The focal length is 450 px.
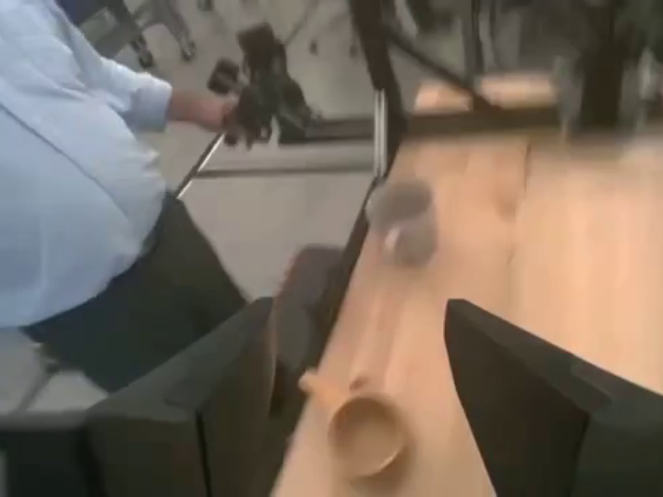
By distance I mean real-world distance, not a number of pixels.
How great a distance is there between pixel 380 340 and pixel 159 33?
394.3cm

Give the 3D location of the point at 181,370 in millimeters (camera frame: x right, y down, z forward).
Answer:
(-23, 19, 70)

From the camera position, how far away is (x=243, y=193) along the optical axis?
244.0cm

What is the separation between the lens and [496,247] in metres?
0.662

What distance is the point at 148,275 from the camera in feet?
2.300

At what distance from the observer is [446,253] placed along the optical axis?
26.95 inches

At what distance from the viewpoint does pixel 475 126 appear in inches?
33.70

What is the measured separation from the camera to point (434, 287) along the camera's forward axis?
65.3 cm

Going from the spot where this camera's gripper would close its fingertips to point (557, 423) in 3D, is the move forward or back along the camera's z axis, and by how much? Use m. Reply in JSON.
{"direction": "back", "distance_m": 0.043}

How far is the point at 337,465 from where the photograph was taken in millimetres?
533

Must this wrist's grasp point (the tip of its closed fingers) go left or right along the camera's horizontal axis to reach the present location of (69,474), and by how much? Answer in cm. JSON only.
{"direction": "left", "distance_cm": 3.1}

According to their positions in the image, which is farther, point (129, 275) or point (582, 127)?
point (582, 127)

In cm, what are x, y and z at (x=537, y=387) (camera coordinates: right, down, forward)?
(3.2, 2.1, 7.0)

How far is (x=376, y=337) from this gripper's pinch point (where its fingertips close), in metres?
0.535

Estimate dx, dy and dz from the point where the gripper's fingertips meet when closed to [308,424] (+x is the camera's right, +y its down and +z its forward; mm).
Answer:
(-39, 208, 470)

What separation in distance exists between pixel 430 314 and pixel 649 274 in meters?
0.272

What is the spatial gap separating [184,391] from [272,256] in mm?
1999

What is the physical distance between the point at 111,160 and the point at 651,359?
0.719 metres

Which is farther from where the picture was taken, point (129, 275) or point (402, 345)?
point (129, 275)

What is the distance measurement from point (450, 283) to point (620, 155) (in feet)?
1.115

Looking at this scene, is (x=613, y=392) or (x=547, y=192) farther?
(x=547, y=192)

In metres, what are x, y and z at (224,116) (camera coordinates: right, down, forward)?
(-0.181, -0.222, 0.761)

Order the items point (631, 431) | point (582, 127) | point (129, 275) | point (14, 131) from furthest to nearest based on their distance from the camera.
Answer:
point (582, 127) > point (129, 275) > point (14, 131) > point (631, 431)

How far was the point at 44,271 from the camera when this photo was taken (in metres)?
0.608

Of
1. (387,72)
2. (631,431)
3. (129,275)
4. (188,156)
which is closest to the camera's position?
(631,431)

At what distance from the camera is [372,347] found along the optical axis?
622 millimetres

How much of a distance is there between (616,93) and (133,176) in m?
0.757
